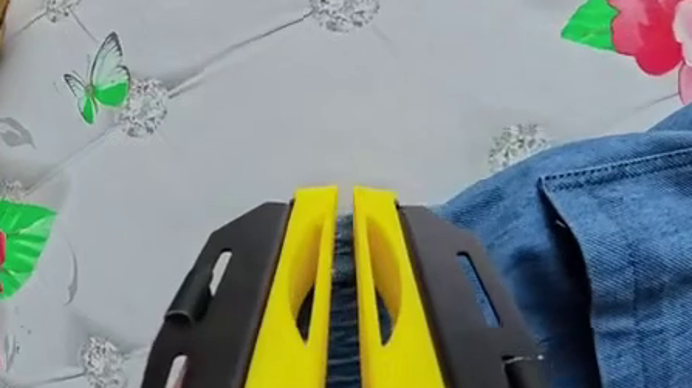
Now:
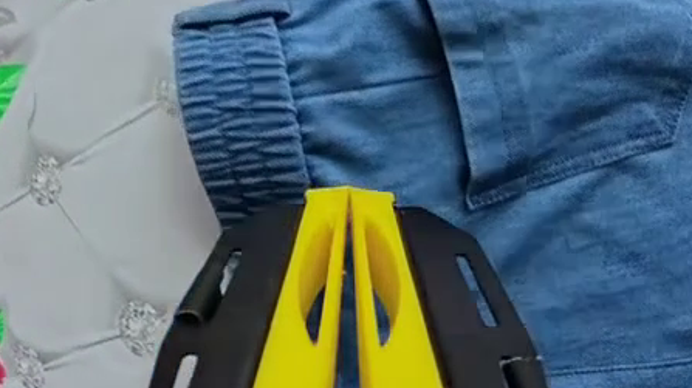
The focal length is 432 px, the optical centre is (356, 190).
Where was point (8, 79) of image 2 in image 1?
[33, 224]
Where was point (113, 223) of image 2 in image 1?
out of view
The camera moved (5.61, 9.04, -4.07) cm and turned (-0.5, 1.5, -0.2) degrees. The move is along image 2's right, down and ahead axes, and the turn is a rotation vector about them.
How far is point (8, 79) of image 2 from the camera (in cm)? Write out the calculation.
In image 1: (33, 224)
Lens distortion: too large to triangulate
Depth by eye ≈ 23.1 cm
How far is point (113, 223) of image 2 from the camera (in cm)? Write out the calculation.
In image 1: out of view, so can't triangulate
Depth by eye ≈ 21.1 cm
